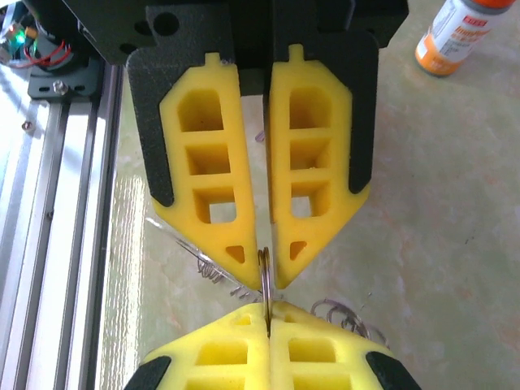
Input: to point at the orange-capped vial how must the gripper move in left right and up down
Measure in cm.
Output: Adjust 18.9cm to the right and 9.7cm up.
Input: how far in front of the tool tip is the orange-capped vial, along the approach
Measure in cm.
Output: Around 27.0cm to go.
